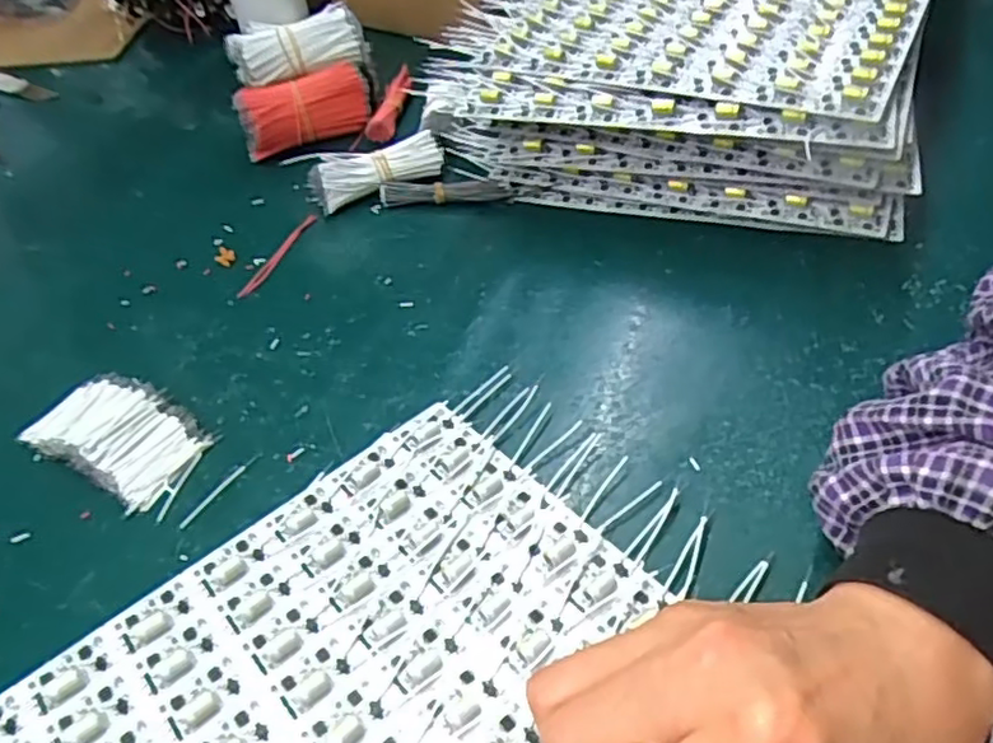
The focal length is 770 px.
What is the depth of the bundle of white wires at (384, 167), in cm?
52.6
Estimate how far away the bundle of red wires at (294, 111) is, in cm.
56.7
